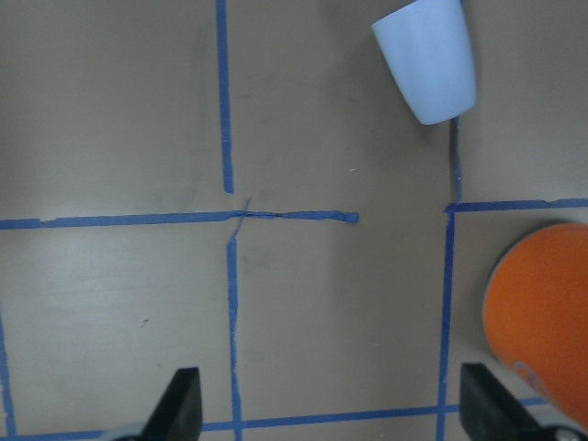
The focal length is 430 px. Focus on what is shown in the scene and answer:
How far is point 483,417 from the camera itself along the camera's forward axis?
127 millimetres

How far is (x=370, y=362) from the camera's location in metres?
0.48

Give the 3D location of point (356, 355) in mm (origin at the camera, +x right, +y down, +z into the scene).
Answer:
(69, 148, 475)

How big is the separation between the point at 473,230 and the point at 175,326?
338 mm

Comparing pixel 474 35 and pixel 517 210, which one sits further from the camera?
pixel 517 210

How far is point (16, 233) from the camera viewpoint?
427 millimetres

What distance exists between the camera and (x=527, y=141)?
17.98 inches

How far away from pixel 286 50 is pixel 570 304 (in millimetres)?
343

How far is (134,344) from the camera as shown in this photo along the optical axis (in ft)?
1.49

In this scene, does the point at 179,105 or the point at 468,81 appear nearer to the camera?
the point at 468,81

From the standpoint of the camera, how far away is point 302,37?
42.3 centimetres

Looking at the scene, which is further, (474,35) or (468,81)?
(474,35)

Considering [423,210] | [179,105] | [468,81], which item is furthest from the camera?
[423,210]

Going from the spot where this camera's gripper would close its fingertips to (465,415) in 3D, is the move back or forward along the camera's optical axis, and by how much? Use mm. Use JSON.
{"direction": "back", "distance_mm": 19}

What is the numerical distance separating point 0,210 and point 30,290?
0.09 m

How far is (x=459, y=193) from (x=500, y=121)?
8.6cm

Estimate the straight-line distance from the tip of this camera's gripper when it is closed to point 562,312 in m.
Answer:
0.29

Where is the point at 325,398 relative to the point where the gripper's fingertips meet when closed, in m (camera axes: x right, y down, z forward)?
(0.022, 0.140, 0.319)

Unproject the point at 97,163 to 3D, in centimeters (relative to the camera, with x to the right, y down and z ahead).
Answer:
(-19.6, -5.8, 42.4)

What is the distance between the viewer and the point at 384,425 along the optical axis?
490mm

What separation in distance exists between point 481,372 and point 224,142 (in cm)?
34.8

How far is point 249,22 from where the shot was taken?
1.368 ft

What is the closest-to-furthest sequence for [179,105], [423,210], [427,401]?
[179,105] < [423,210] < [427,401]

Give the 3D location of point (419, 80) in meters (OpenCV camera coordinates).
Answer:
(0.112, -0.128, 0.384)

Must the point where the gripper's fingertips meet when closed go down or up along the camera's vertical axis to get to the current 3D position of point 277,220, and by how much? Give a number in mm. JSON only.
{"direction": "up", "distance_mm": 59}

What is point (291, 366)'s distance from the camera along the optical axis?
0.47 meters

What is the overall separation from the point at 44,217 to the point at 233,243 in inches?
7.49
